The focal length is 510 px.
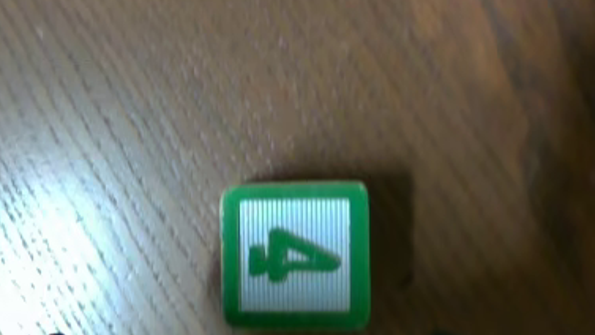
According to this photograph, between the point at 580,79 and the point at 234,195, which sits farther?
the point at 580,79

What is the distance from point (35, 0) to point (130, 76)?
33 mm

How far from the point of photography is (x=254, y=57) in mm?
133

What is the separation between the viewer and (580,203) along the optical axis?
136 mm

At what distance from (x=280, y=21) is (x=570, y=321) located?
0.106 meters

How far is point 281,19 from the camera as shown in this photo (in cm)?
13.4

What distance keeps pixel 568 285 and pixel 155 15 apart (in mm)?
126

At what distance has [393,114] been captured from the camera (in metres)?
0.135

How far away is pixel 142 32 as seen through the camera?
0.133m

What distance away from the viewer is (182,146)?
13.2 centimetres

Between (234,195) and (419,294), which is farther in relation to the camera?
(419,294)

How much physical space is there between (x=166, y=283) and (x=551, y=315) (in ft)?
0.325

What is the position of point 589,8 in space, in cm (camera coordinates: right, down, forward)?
(7.2, -3.9, 13.7)

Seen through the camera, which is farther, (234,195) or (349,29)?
(349,29)

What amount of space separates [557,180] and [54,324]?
0.136m

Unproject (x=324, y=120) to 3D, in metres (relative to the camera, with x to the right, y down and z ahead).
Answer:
(0.006, -0.012, 0.134)

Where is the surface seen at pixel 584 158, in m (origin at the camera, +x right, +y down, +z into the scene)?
(0.071, -0.002, 0.136)

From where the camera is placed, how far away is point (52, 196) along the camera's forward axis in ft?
0.429

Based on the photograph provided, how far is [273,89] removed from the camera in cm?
13.3

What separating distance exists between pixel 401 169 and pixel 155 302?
7.3 centimetres

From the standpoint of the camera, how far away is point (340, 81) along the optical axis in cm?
13.4
